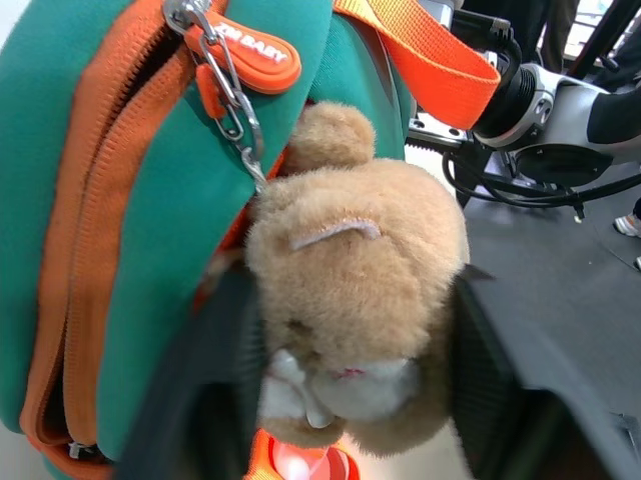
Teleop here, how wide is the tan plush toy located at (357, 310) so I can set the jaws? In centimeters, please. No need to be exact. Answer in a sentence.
The span of the tan plush toy located at (357, 310) from edge to edge is 4 cm.

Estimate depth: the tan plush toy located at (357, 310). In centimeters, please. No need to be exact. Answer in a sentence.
The range from the camera to the tan plush toy located at (357, 310) is 7 cm.

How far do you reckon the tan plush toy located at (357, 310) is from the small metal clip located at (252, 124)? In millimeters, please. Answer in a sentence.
The distance separating the tan plush toy located at (357, 310) and the small metal clip located at (252, 124) is roughly 43 mm.

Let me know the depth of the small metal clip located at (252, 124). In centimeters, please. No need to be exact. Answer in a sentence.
The small metal clip located at (252, 124) sits 8 cm from the camera.

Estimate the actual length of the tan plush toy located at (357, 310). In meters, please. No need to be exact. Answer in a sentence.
The object referred to as the tan plush toy located at (357, 310) is roughly 0.08 m long.

